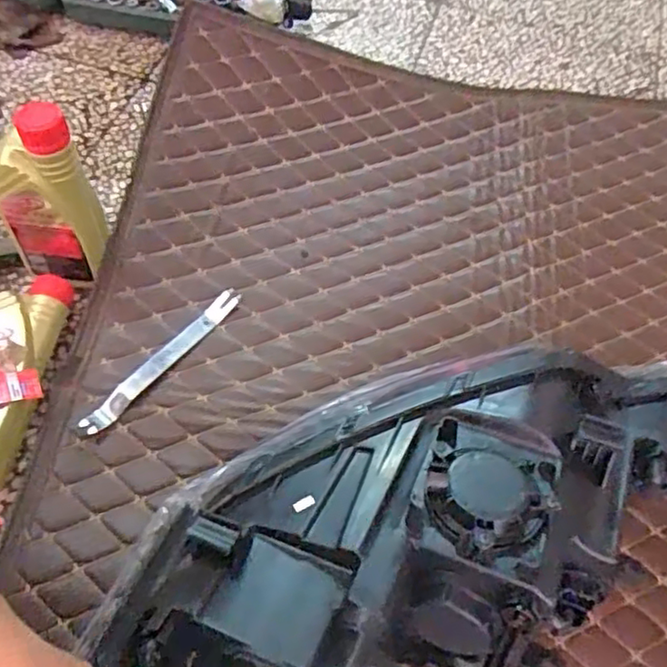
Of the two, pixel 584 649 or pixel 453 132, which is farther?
pixel 453 132

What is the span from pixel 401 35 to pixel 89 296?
0.713 m

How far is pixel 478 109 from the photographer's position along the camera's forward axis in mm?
1005

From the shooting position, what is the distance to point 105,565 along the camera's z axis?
0.630 meters

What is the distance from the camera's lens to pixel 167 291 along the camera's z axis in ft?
2.609

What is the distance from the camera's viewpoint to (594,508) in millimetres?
538

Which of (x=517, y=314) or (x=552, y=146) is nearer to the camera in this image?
(x=517, y=314)

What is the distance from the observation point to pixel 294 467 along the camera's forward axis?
54.7 centimetres

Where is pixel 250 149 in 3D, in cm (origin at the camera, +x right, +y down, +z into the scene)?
(-11.6, -25.6, 89.7)

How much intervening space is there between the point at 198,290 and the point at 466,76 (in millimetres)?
607

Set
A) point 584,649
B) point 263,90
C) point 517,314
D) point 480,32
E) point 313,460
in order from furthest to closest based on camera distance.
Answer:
point 480,32 > point 263,90 > point 517,314 > point 584,649 > point 313,460

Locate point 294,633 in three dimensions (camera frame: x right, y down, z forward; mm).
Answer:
(-28, 207, 453)

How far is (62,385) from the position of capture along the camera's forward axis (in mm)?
722

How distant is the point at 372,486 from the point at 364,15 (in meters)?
0.928

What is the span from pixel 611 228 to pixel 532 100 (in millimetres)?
266

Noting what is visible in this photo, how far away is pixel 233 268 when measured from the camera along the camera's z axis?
32.66 inches

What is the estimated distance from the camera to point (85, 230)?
2.351 feet

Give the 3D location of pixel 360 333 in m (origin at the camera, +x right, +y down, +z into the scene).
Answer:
(0.032, 0.000, 0.794)

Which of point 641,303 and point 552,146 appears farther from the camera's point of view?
point 552,146

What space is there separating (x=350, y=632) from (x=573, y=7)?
46.57 inches

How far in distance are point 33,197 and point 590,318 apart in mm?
667

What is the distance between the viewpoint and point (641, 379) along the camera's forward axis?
0.657 m

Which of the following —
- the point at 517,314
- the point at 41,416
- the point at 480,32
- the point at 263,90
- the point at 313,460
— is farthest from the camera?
the point at 480,32
